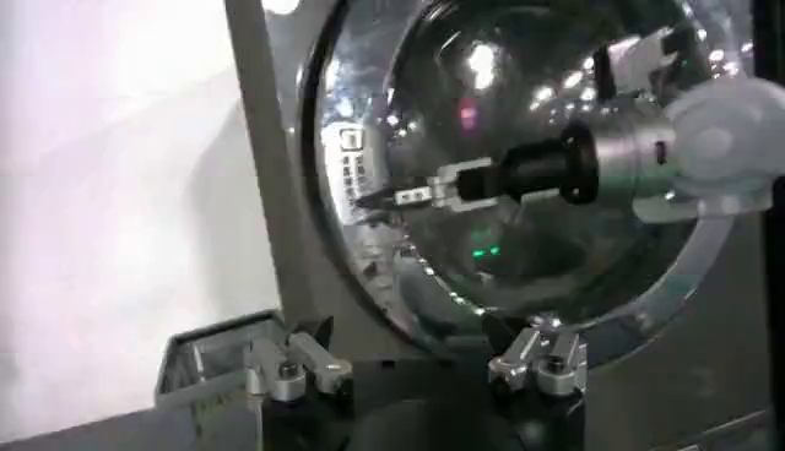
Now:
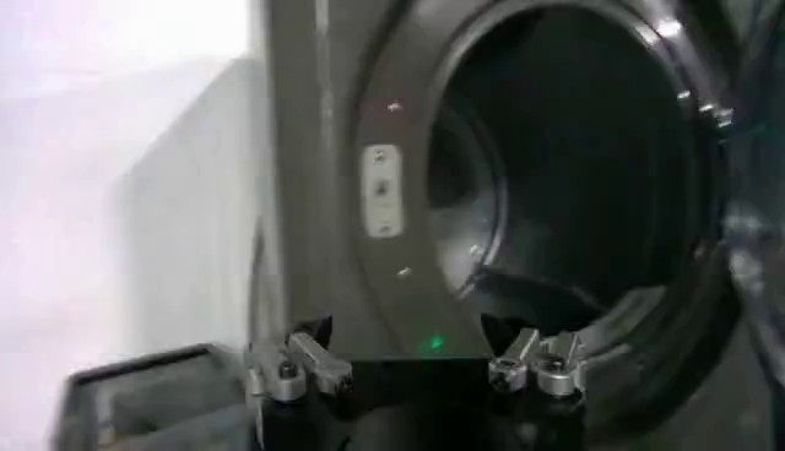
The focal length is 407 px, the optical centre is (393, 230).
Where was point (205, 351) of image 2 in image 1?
[269, 316]
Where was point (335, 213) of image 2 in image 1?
[306, 201]
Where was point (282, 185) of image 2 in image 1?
[264, 185]
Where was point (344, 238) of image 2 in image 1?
[316, 220]
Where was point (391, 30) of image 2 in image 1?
[328, 47]
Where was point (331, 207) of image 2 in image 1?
[303, 197]
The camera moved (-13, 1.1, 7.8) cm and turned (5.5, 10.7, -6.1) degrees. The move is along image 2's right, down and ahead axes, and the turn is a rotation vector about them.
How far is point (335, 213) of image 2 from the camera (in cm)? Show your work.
Same point in image 1: (306, 201)
Lens distortion: small
With the camera's turn undone = (306, 201) rotated by (-5.5, -10.7, 6.1) degrees = (225, 226)
Parallax in x = 225 - 335 = -110 px
Pixels from centre = 225 - 393 = -168 px
Depth = (focal length * move right - pixels from centre * move ahead) / parallax = (407 * (-13) - (-168) * 7.8) / (-110) = (-5291 - (-1310.4)) / (-110) = -3980.6 / (-110) = 36.2 cm
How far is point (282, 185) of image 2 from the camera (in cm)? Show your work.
Same point in image 1: (264, 185)
Lens distortion: small
With the camera's turn undone = (264, 185) rotated by (-5.5, -10.7, 6.1) degrees = (180, 204)
Parallax in x = 180 - 282 = -102 px
Pixels from centre = 180 - 393 = -213 px
Depth = (focal length * move right - pixels from centre * move ahead) / parallax = (407 * (-13) - (-213) * 7.8) / (-102) = (-5291 - (-1661.4)) / (-102) = -3629.6 / (-102) = 35.6 cm
